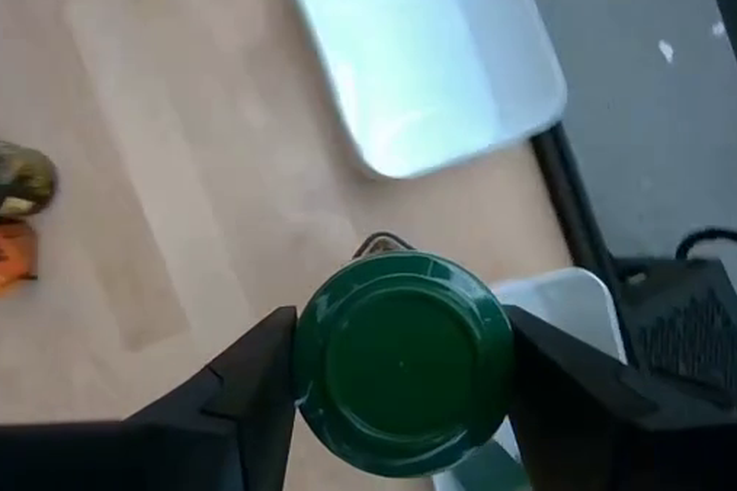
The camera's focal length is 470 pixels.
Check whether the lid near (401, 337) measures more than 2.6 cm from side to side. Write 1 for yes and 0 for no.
1
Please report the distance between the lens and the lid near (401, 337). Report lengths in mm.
87 mm.
